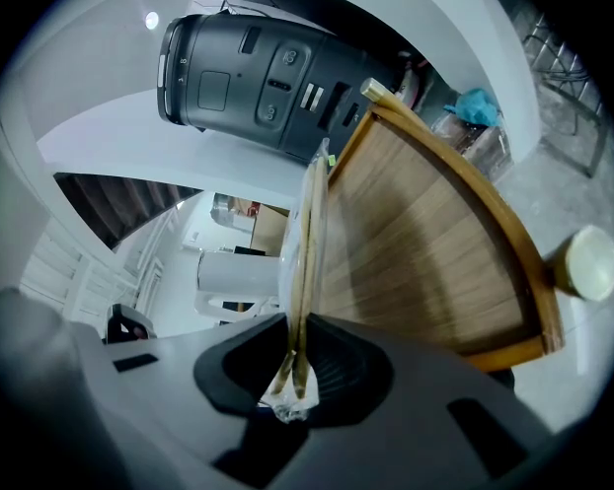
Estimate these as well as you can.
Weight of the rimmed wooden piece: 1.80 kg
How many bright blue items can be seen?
There is one bright blue item.
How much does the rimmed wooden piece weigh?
1.80 kg
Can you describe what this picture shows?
A wide, round-edged view of a room shows a gripper holding something long and thin in clear wrapping, with a rimmed wooden surface and a large dark grey case or appliance beyond it.
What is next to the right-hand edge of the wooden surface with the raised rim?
A pale, cream-coloured cup is next to it.
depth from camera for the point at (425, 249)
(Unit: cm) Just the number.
10.5
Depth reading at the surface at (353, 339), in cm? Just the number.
6.7
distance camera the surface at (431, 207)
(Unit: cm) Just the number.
10.2
